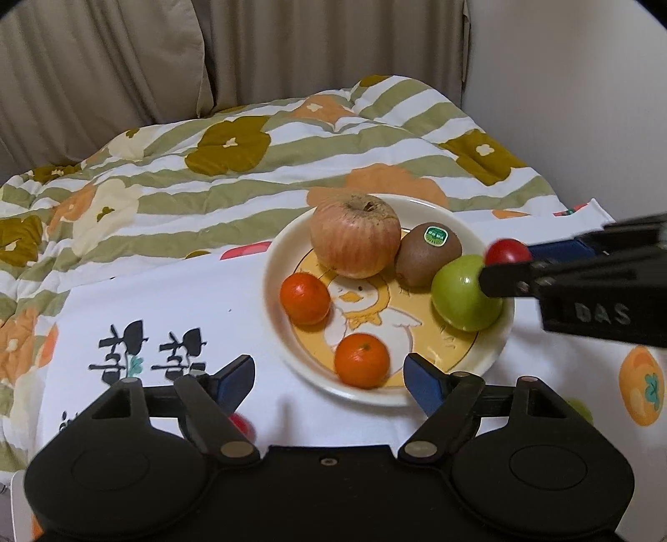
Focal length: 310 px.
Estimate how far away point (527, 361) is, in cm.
21.1
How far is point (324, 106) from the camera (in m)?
0.900
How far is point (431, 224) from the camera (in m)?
0.247
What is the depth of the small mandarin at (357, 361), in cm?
19.6
